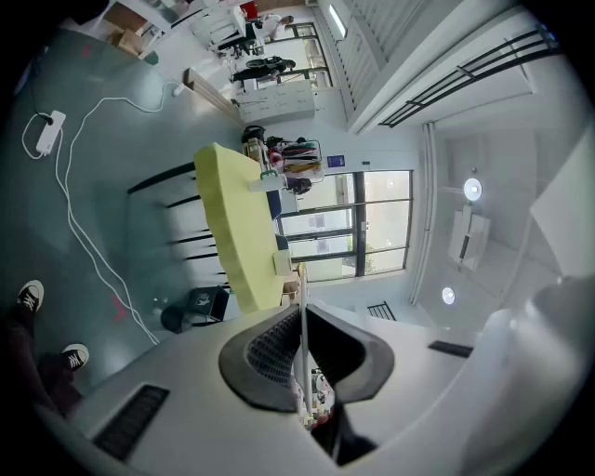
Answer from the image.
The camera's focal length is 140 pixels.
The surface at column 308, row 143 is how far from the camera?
116.4 in
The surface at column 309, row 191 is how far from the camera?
153.8 in
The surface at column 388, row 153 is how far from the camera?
125.7 in
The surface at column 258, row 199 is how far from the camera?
39.7 in
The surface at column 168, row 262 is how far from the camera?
34.8 in
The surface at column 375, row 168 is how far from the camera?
132.8 in
